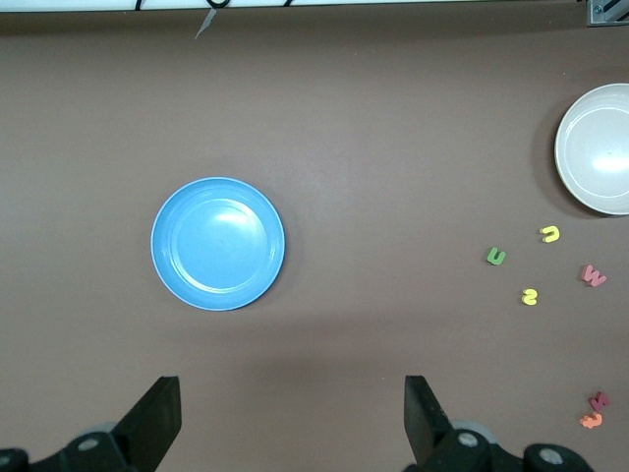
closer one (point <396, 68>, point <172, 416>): point <172, 416>
